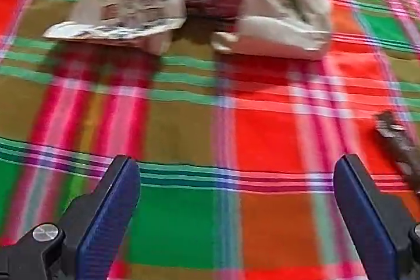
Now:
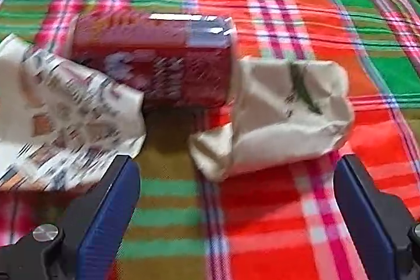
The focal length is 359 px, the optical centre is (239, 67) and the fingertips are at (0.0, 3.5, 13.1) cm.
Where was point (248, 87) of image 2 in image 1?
out of view
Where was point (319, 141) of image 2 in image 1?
[304, 39]
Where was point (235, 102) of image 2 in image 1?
out of view
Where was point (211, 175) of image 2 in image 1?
[225, 51]
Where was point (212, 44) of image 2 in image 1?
out of view
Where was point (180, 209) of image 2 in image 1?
[199, 76]
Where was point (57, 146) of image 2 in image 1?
[119, 25]
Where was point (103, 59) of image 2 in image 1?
out of view
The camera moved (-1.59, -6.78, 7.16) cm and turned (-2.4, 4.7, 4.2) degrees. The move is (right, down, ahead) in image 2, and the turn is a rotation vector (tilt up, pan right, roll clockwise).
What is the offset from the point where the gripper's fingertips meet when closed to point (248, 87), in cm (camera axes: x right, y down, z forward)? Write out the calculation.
Same point in image 1: out of view, so can't triangulate
Estimated depth ~ 14.2 cm
Right of the camera = (x - centre x) * depth / focal length = (248 - 239) * 14.2 / 359 = 0.4 cm
Down from the camera = (y - centre y) * depth / focal length = (87 - 67) * 14.2 / 359 = 0.8 cm
From the fingertips = (right, down, depth) - fingertips = (0.4, 0.8, 14.2) - (0.0, 3.5, 13.1) = (0.4, -2.7, 1.1) cm
Between the fingers? no
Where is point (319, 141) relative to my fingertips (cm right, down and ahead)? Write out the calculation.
Same point in image 1: (304, 39)
Lens distortion: small
Without the rotation = (304, 39) rotated by (2.4, -4.7, -4.2) degrees = (271, 21)
Parallax in y = 21 - 141 = -120 px
Pixels from centre = 21 - 67 = -46 px
Depth = (focal length * move down - pixels from centre * move ahead) / parallax = (359 * (-6.78) - (-46) * 7.16) / (-120) = (-2434.02 - (-329.36)) / (-120) = -2104.66 / (-120) = 17.5 cm
Right of the camera = (x - centre x) * depth / focal length = (319 - 239) * 17.5 / 359 = 3.9 cm
Down from the camera = (y - centre y) * depth / focal length = (141 - 67) * 17.5 / 359 = 3.6 cm
From the fingertips = (right, down, depth) - fingertips = (3.9, 3.6, 17.5) - (0.0, 3.5, 13.1) = (3.9, 0.1, 4.4) cm
Between the fingers? no
